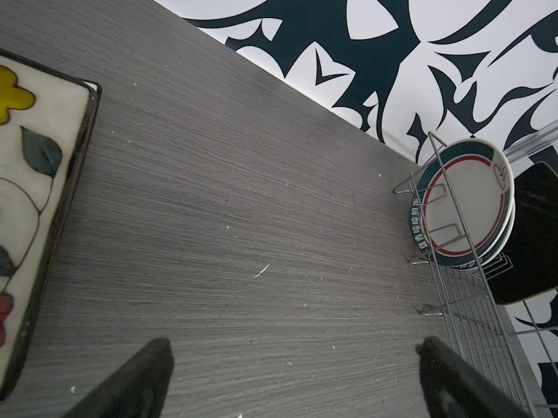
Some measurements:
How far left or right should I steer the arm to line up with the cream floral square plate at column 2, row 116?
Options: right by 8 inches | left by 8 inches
left by 8 inches
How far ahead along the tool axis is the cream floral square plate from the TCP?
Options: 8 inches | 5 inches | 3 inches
5 inches
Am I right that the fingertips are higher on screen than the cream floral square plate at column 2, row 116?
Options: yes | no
no
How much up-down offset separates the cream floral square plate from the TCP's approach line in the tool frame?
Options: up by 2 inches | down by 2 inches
up by 2 inches
